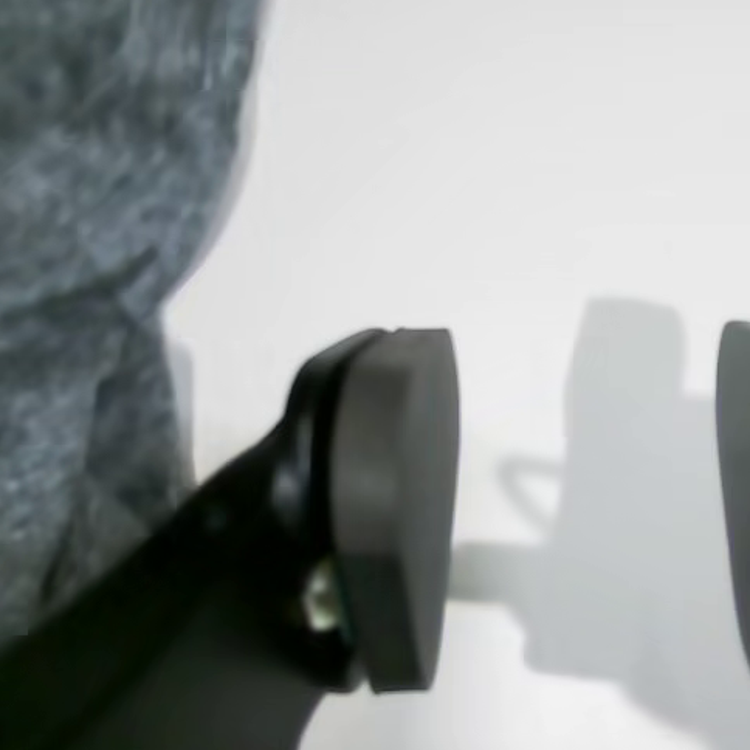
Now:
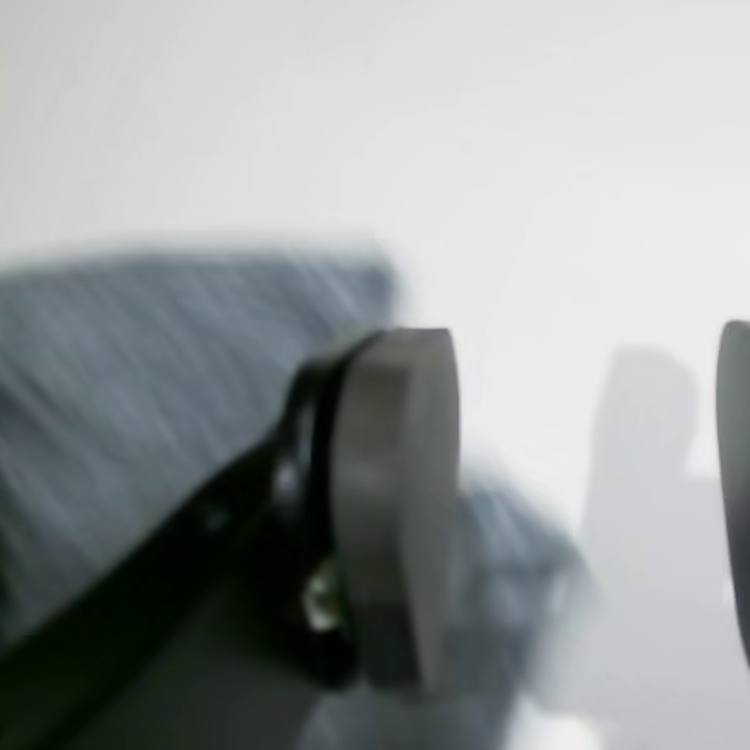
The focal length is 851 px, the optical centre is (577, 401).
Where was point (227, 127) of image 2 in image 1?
out of view
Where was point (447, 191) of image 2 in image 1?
out of view
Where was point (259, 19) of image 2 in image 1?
out of view
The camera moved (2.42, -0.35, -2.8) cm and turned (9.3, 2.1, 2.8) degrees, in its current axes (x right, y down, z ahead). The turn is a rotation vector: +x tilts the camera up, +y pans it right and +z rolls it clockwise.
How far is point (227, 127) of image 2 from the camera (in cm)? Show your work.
Same point in image 1: out of view, so can't triangulate
Depth by eye: about 23.9 cm
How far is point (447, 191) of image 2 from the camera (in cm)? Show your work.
Same point in image 1: out of view, so can't triangulate
Depth by eye: about 22.2 cm
